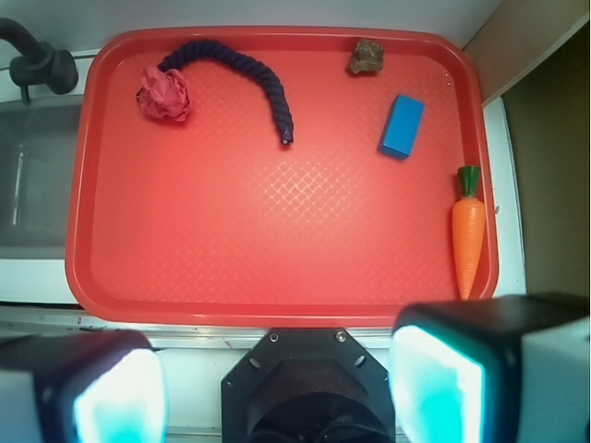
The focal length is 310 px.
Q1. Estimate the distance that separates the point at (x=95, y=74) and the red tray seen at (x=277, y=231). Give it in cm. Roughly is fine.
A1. Approx. 26 centimetres.

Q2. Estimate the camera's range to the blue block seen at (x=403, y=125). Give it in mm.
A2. Approx. 310 millimetres.

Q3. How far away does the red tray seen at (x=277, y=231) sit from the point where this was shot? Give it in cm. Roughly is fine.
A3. Approx. 31 centimetres.

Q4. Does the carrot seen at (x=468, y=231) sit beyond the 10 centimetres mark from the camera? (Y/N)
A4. Y.

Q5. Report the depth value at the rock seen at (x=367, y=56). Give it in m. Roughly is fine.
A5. Approx. 0.31 metres.

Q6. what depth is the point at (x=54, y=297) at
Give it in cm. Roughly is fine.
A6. Approx. 31 centimetres.

